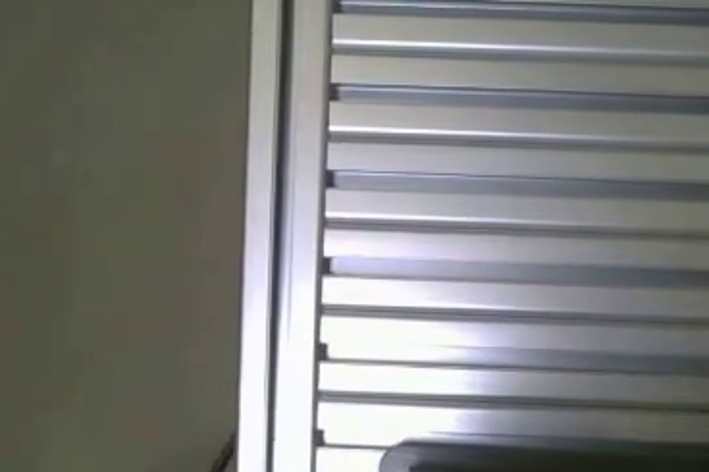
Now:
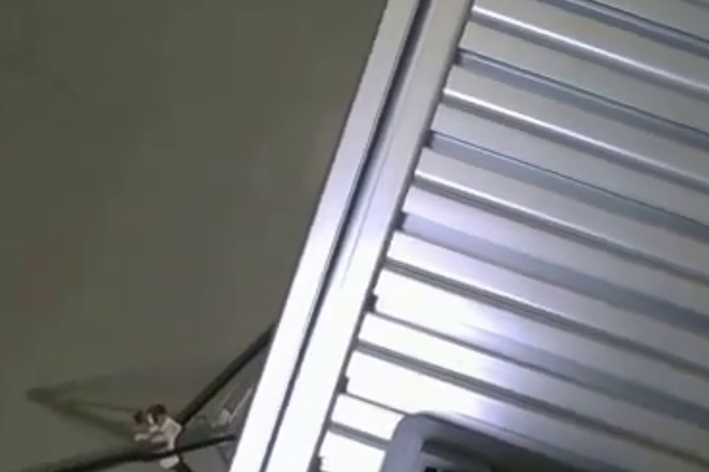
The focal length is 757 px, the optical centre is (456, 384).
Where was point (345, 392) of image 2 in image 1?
[323, 443]
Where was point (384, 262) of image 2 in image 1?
[322, 310]
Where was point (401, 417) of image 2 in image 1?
[383, 452]
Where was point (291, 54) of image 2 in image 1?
[200, 126]
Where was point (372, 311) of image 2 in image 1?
[326, 359]
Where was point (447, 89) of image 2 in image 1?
[333, 126]
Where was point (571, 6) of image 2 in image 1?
[428, 11]
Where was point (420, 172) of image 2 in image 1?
[332, 213]
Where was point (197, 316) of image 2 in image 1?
[184, 402]
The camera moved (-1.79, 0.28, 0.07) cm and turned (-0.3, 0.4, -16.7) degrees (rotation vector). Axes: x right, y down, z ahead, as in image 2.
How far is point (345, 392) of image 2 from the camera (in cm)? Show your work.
Match in image 1: (323, 443)
Lens distortion: small
Corrected for the turn = (323, 443) rotated by (0.3, -0.4, 16.7) degrees = (307, 398)
Disparity in x = 307 - 345 = -38 px
Pixels from centre = 307 - 456 = -149 px
Depth = (focal length * move right - pixels from centre * move ahead) / disparity = (757 * (-1.79) - (-149) * 0.07) / (-38) = (-1355.03 - (-10.43)) / (-38) = -1344.6 / (-38) = 35.4 cm
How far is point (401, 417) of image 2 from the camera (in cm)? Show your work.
Match in image 1: (383, 452)
Lens distortion: small
Corrected for the turn = (383, 452) rotated by (0.3, -0.4, 16.7) degrees = (362, 423)
Disparity in x = 362 - 401 = -39 px
Pixels from centre = 362 - 456 = -94 px
Depth = (focal length * move right - pixels from centre * move ahead) / disparity = (757 * (-1.79) - (-94) * 0.07) / (-39) = (-1355.03 - (-6.58)) / (-39) = -1348.45 / (-39) = 34.6 cm
